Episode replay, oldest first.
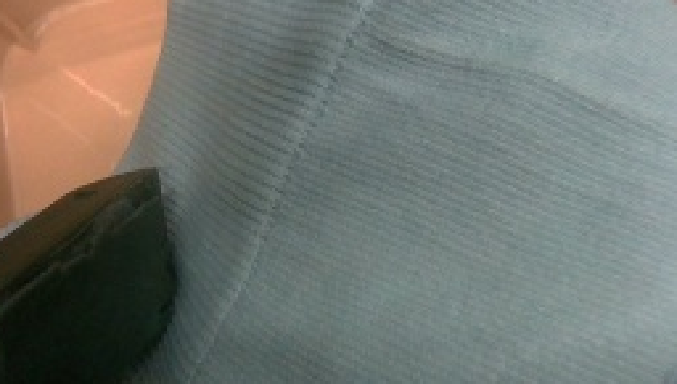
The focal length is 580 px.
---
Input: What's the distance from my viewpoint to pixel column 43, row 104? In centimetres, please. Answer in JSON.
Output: {"answer_cm": 17.1}
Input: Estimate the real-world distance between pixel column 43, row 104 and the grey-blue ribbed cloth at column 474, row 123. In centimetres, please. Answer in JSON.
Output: {"answer_cm": 13.5}
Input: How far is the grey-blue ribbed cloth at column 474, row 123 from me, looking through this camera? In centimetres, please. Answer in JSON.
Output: {"answer_cm": 8.5}
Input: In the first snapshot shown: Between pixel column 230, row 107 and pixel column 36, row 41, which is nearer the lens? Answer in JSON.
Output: {"answer": "pixel column 230, row 107"}
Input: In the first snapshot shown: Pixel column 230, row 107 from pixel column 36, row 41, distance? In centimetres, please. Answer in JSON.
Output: {"answer_cm": 11.0}
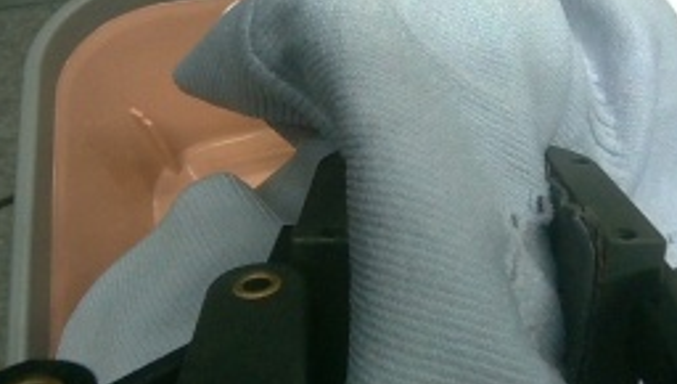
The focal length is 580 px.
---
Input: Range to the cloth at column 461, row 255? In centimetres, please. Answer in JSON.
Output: {"answer_cm": 7.6}
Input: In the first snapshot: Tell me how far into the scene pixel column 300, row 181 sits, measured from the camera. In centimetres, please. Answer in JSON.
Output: {"answer_cm": 8.9}
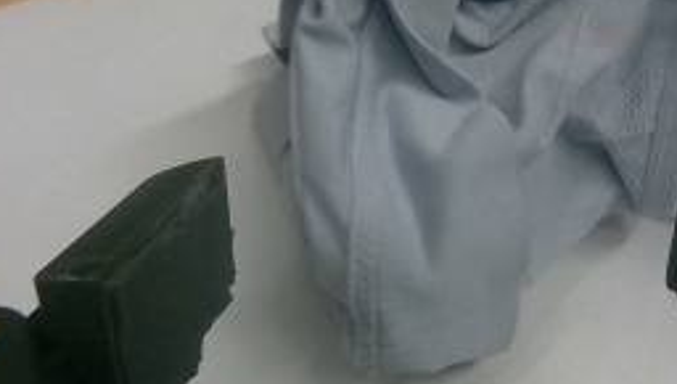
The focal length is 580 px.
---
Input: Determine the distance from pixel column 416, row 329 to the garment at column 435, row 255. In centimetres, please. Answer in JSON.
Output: {"answer_cm": 2.3}
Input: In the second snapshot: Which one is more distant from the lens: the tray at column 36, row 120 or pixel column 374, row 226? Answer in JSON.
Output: {"answer": "tray at column 36, row 120"}
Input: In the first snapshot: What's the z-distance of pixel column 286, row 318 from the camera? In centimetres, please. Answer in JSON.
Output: {"answer_cm": 8.6}
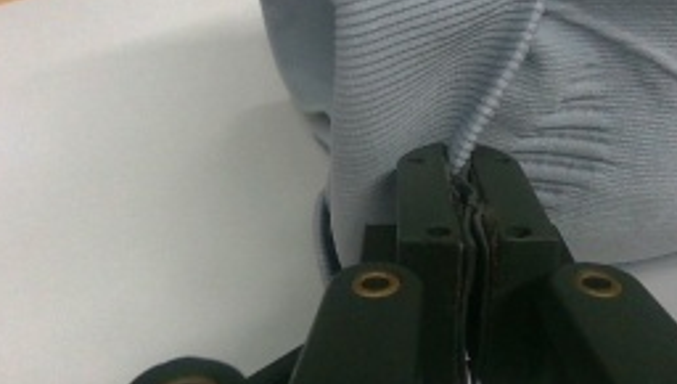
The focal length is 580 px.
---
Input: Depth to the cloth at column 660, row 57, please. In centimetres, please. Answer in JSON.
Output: {"answer_cm": 11.5}
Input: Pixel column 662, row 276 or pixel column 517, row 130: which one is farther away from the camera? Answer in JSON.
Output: {"answer": "pixel column 662, row 276"}
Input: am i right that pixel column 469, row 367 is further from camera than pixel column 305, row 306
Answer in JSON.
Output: {"answer": false}
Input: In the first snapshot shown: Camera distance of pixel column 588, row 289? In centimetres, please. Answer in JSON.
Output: {"answer_cm": 7.6}
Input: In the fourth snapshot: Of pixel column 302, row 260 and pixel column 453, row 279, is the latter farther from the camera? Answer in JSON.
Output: {"answer": false}
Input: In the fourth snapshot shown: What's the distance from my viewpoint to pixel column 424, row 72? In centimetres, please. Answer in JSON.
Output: {"answer_cm": 10.5}
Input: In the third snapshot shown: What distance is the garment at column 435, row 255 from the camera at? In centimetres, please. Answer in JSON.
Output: {"answer_cm": 16.2}
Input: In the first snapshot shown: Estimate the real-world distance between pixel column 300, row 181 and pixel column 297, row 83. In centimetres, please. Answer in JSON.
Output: {"answer_cm": 1.5}
